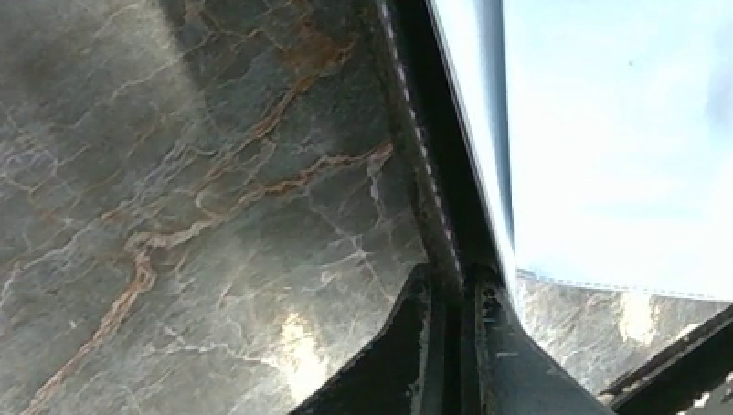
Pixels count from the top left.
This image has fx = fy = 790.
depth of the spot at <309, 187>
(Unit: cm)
about 15.8cm
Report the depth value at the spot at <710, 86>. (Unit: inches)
about 5.5in
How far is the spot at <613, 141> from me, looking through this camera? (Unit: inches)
about 6.0in
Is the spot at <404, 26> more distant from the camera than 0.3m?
nope
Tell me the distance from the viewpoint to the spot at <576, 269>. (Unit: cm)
about 16.9cm
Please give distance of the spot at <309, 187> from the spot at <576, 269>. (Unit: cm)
about 6.0cm
